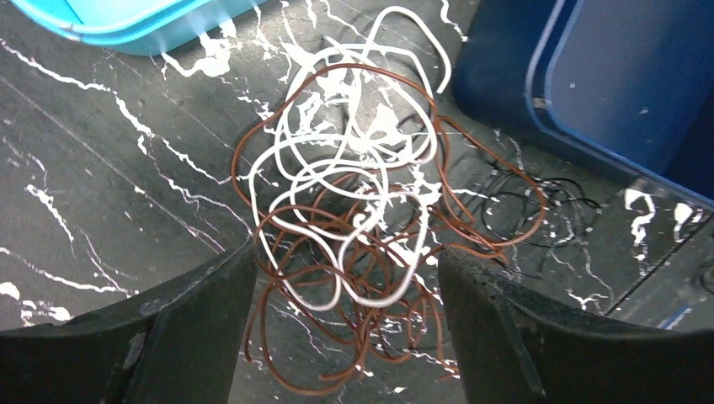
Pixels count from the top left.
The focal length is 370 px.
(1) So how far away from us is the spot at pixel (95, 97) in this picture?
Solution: 143 millimeters
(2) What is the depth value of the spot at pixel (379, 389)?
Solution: 238 millimeters
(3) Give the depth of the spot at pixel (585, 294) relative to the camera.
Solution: 271 millimeters
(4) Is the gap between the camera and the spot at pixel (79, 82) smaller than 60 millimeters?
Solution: No
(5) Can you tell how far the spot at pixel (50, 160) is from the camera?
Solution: 145 millimeters
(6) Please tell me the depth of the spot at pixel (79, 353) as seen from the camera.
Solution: 52 millimeters
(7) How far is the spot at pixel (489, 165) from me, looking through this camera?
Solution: 208 millimeters
